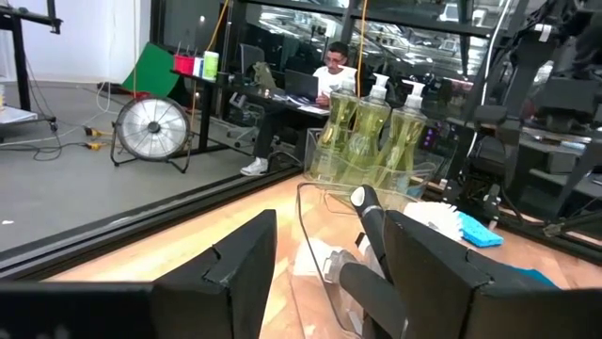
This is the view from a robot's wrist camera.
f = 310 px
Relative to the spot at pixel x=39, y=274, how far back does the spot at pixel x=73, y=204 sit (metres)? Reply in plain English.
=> 1.53 m more distance.
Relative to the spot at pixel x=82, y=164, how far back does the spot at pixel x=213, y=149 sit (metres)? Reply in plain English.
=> 0.89 m more distance.
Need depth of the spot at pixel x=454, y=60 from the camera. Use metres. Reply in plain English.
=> I'd estimate 3.20 m.
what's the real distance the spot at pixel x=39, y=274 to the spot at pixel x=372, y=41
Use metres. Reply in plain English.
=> About 3.69 m, straight-line.
